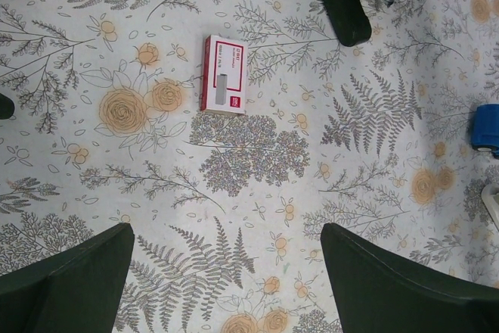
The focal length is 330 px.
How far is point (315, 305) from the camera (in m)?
0.355
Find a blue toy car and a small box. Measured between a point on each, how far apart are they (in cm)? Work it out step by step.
Blue toy car: at (489, 140), depth ≈ 41.6 cm
Small box: at (226, 52), depth ≈ 29.6 cm
Difference across the image ≈ 34.4 cm
Depth difference = 41.6 - 29.6 = 12.0 cm
Straight-line distance = sqrt(difference across the image^2 + depth difference^2) = sqrt(34.4^2 + 12.0^2) = 36.4 cm
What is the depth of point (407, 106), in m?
0.398
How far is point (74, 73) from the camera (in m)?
0.266
